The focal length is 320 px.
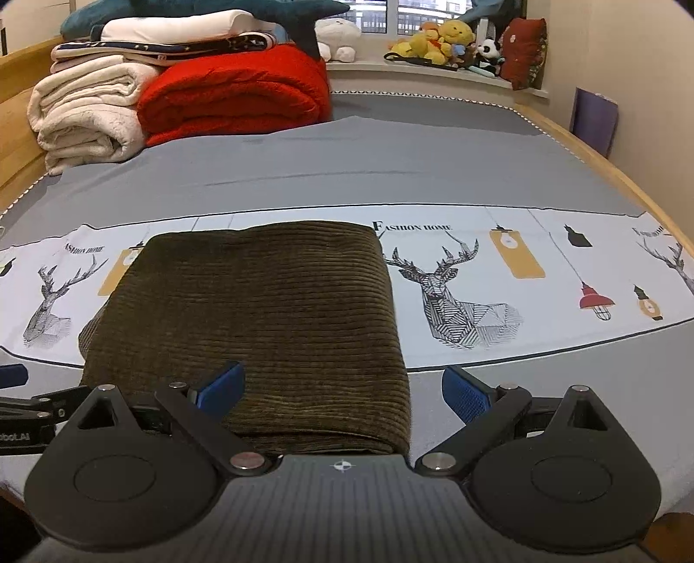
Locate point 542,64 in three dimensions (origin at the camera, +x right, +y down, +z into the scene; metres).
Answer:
(0.914, -1.014, 0.976)

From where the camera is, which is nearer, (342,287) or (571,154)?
(342,287)

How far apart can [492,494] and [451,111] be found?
1.266m

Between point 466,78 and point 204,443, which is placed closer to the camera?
point 204,443

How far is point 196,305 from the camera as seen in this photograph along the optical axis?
12.76 inches

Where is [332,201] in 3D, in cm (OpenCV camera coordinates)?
(-1.3, -15.7, 56.1)

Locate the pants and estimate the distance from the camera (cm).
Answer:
(260, 312), 32.4 cm

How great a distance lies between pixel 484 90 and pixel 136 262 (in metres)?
1.470

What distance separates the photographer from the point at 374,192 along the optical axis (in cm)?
58.1

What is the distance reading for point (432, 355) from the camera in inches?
13.19

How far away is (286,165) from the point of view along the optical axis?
672 millimetres

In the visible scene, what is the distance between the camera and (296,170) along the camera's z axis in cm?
65.1

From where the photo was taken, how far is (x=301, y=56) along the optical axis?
812 millimetres

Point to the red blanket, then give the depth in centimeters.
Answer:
(234,93), 71.7 centimeters

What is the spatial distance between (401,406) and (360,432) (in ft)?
0.158

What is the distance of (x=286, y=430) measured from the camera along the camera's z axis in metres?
0.228

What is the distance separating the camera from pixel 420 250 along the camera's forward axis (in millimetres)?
461

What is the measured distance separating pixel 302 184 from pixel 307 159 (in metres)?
0.120
